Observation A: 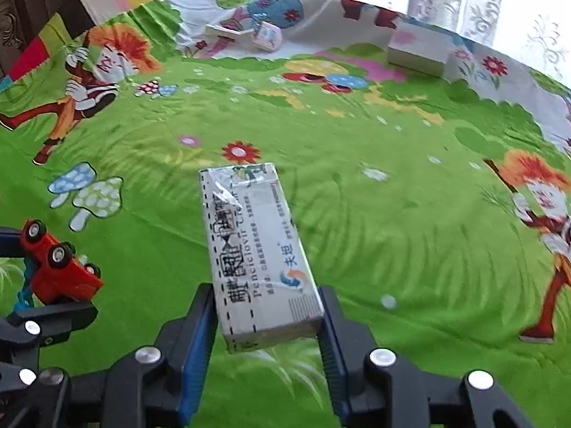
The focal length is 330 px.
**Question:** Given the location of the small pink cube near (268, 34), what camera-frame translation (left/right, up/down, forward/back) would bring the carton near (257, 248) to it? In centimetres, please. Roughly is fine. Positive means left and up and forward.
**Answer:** [-1, +29, +38]

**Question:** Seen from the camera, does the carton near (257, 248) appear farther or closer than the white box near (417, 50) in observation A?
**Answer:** closer

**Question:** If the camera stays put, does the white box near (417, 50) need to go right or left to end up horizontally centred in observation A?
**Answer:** left

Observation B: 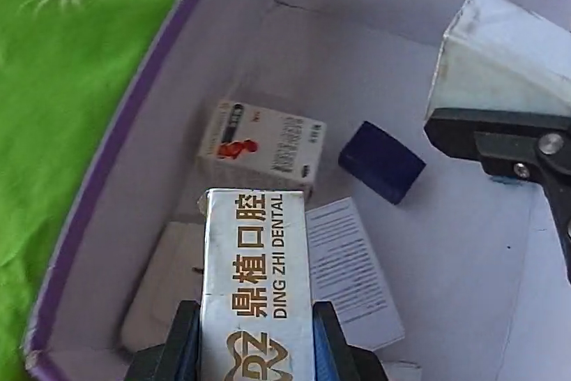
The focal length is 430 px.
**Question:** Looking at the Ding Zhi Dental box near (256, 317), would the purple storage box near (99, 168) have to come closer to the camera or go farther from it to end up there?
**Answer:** closer

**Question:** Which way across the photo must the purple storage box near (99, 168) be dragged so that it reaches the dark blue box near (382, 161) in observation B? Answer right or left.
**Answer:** right

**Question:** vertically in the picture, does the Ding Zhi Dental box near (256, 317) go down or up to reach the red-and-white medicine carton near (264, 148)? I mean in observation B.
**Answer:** up

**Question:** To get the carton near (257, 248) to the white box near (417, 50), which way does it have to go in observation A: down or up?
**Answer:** up

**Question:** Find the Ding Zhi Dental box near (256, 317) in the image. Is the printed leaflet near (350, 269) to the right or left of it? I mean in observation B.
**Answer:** right

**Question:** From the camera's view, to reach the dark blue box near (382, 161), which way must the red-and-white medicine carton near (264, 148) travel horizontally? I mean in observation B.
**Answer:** right

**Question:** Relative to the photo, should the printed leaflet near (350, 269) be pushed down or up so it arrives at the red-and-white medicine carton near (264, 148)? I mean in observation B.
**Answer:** up

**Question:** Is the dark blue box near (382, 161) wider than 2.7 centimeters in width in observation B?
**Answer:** Yes.

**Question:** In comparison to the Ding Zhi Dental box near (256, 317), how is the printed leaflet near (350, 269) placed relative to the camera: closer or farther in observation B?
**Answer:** farther

